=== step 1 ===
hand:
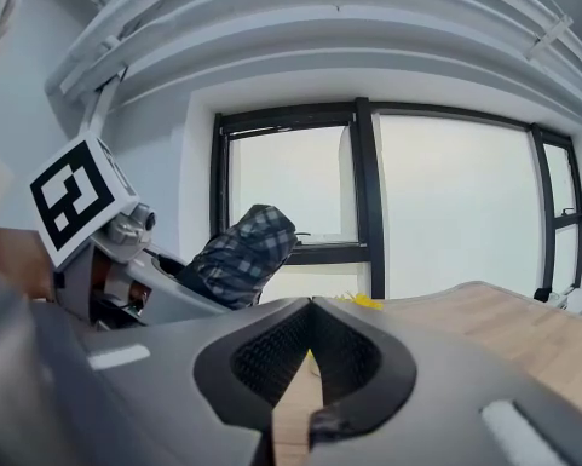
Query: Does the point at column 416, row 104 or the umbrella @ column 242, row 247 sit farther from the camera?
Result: The point at column 416, row 104.
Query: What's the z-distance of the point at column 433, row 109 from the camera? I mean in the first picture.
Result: 31.1 inches.
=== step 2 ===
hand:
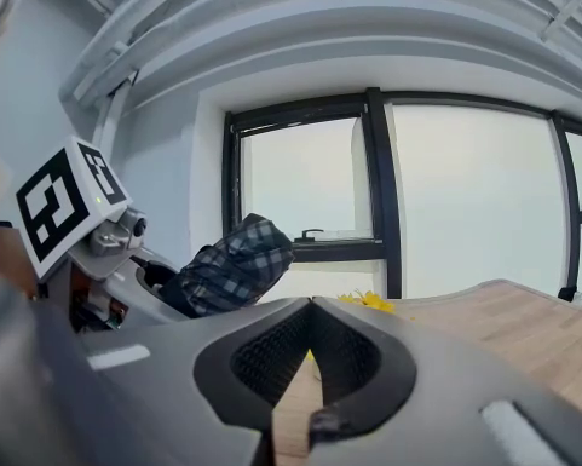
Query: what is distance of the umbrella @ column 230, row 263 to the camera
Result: 5.7 inches.
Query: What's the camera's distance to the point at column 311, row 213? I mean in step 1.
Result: 41.3 inches.
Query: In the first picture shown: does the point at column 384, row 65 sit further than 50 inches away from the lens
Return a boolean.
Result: False
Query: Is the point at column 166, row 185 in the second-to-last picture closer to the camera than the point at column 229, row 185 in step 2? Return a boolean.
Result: True
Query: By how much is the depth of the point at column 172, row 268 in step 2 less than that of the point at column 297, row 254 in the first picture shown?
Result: 32.9 inches.
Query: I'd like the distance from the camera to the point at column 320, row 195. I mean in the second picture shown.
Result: 39.5 inches.
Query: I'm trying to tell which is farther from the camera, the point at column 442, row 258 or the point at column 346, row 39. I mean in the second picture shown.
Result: The point at column 442, row 258.
